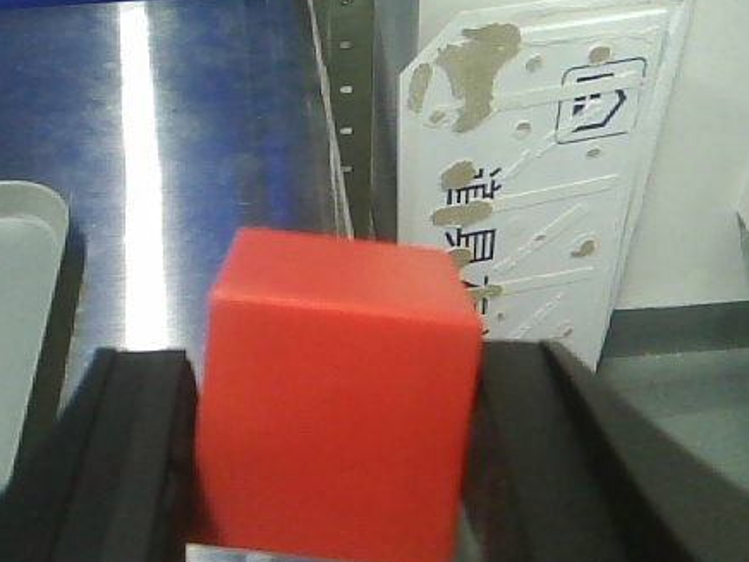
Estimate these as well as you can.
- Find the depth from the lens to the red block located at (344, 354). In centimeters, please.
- 9.8cm
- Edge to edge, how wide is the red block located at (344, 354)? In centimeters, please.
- 3.1cm
